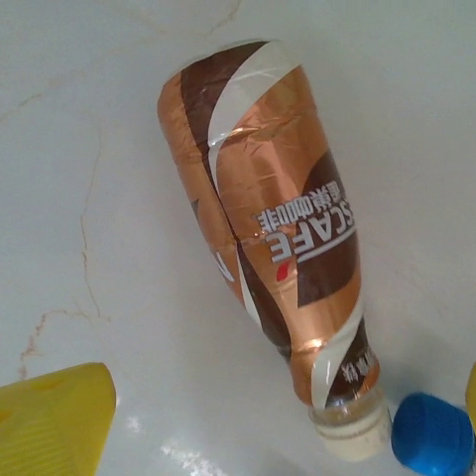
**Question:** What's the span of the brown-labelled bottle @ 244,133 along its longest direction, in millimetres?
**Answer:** 160 mm

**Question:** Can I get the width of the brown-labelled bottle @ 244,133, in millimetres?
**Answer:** 51 mm

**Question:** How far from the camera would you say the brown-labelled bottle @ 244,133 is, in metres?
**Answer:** 0.125 m

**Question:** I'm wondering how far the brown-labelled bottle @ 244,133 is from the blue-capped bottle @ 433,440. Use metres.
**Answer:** 0.131 m

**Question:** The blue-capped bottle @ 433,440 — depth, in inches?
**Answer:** 5.7 in

